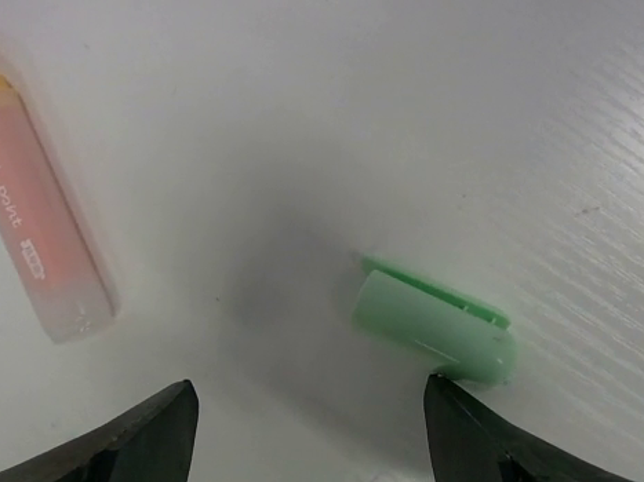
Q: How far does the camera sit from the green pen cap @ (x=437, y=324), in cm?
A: 14.3 centimeters
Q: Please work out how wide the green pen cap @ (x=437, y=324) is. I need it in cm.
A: 1.8 centimeters
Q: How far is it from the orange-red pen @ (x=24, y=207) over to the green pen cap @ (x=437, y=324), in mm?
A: 127 millimeters
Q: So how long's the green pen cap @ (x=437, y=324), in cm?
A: 4.4 centimeters
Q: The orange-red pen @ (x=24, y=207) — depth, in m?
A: 0.163 meters
